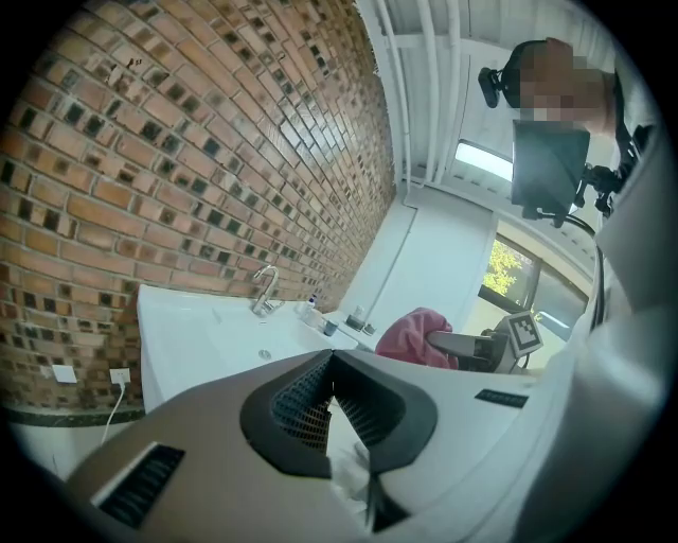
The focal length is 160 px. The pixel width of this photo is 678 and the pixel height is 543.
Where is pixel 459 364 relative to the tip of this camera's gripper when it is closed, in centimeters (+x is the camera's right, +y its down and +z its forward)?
(18.5, 9.4, 7.9)

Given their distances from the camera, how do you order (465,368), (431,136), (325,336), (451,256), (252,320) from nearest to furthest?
(465,368) < (252,320) < (325,336) < (431,136) < (451,256)

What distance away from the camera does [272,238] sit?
0.708 metres

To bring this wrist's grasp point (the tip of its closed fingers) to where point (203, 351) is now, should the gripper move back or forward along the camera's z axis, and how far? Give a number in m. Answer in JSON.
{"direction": "forward", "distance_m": 0.265}

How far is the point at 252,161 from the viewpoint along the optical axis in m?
0.460

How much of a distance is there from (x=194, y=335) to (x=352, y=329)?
1.293 metres

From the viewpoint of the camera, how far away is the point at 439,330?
22.7cm

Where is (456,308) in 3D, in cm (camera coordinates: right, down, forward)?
(137.8, 43.9, 153.9)

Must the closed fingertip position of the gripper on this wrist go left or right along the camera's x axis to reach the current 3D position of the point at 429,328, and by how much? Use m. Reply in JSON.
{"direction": "right", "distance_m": 0.147}

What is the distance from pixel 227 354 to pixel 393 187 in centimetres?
219.6

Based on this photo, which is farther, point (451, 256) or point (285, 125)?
point (451, 256)

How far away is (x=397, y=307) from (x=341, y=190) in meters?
1.408

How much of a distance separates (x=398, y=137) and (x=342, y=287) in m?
1.748

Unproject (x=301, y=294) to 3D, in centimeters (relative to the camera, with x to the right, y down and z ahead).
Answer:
(-24.9, 18.0, 114.4)

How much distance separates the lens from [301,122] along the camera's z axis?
0.513 meters

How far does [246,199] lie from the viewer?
516mm

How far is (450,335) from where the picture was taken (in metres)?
0.204

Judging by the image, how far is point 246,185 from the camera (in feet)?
1.598

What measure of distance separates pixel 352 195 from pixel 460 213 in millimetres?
1631

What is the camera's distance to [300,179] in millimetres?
675

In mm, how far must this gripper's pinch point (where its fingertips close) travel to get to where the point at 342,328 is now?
1359

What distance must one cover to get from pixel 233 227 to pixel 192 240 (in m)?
0.155

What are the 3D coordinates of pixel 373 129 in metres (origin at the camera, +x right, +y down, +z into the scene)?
(0.277, -1.018, 0.922)

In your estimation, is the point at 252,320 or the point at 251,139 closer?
the point at 251,139

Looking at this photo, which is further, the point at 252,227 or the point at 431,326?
the point at 252,227

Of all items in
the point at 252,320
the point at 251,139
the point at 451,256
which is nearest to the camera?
the point at 251,139

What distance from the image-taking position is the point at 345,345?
953mm
